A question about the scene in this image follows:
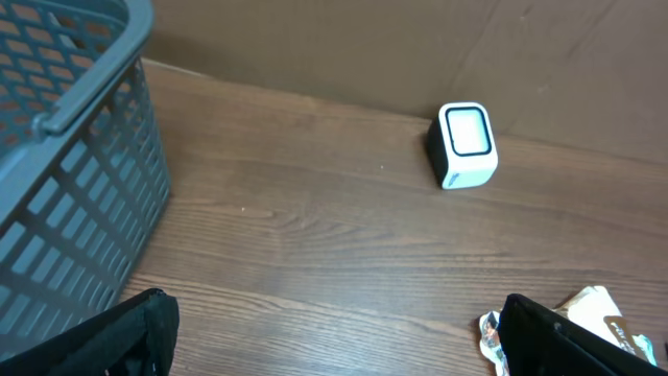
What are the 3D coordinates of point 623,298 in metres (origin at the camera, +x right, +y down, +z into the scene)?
(0.441, 0.167, 0.513)

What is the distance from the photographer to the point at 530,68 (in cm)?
54.2

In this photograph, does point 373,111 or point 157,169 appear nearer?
point 157,169

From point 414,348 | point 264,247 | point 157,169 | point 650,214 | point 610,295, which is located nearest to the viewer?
point 157,169

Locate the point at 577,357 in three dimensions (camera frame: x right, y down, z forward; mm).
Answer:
(48, 33, 66)

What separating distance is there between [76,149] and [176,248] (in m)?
0.23

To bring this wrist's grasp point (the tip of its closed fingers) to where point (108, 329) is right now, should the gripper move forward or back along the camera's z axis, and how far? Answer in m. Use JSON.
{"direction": "back", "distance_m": 0.025}

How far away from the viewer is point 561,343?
7.1cm

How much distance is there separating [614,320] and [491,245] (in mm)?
174

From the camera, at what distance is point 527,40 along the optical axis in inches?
19.82

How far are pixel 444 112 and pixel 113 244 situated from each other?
485 mm

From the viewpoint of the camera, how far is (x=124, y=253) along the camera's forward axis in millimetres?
375

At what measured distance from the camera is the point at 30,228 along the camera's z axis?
0.23 m

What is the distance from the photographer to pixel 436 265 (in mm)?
501

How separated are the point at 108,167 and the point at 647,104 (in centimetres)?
78.5

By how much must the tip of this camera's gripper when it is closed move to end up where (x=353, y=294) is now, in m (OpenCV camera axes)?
(0.026, 0.110, 0.368)

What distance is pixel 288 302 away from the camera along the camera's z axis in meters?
0.45

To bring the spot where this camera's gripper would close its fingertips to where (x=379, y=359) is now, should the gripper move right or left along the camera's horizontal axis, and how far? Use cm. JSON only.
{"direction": "right", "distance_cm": 5.7}

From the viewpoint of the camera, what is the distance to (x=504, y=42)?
51.2cm

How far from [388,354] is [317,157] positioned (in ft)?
1.04

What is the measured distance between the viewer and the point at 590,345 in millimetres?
65

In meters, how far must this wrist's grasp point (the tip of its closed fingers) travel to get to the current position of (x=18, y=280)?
0.26

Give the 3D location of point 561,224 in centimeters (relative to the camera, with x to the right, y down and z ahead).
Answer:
(38.3, 5.9, 57.0)

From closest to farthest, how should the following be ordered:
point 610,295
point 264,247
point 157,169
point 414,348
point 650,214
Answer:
1. point 157,169
2. point 414,348
3. point 264,247
4. point 610,295
5. point 650,214

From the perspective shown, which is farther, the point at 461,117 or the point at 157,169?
the point at 461,117

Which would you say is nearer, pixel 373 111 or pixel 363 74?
pixel 363 74

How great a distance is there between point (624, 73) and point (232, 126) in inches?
25.13
